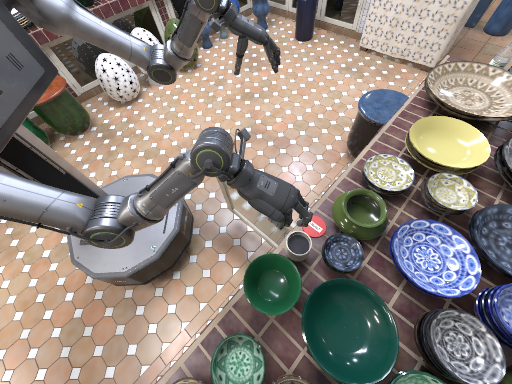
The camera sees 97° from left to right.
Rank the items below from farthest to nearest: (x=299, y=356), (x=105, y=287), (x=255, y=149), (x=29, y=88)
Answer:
(x=255, y=149) → (x=105, y=287) → (x=29, y=88) → (x=299, y=356)

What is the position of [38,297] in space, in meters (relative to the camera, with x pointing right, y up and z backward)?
(-1.196, -0.580, -1.242)

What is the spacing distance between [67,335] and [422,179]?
1729mm

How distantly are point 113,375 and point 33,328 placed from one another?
0.527m

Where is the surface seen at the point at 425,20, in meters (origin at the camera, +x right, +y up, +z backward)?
(1.331, 1.347, -1.773)

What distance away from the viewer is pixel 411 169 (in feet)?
2.363

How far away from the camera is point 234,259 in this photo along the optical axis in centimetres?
126.7

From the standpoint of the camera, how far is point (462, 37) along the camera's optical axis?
2232 mm

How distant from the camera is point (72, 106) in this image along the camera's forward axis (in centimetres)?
175.6

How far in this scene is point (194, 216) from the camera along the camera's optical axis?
1427 mm

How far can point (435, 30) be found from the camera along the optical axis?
176.8 centimetres

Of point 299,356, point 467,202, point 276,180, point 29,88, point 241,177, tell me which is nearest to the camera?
point 241,177

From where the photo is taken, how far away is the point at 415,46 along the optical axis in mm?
1922

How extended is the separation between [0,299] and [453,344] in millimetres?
2006

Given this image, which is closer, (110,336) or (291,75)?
(110,336)

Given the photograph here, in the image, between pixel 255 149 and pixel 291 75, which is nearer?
pixel 255 149

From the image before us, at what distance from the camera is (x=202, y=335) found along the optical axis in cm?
57.4

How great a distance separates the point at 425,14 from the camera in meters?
1.750

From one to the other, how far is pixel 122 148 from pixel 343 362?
1942mm

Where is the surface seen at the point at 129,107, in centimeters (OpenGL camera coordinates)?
(-115.5, 77.1, -206.1)

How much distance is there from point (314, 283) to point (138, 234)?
2.909 feet

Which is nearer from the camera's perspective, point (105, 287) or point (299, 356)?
point (299, 356)

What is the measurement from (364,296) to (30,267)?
1.793 metres
